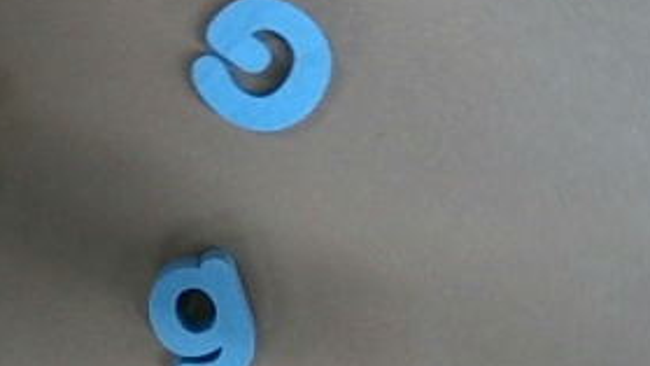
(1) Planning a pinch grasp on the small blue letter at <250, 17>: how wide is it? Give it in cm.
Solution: Something like 3.1 centimetres.
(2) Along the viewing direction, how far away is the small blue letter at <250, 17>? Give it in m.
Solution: Depth: 0.213 metres.
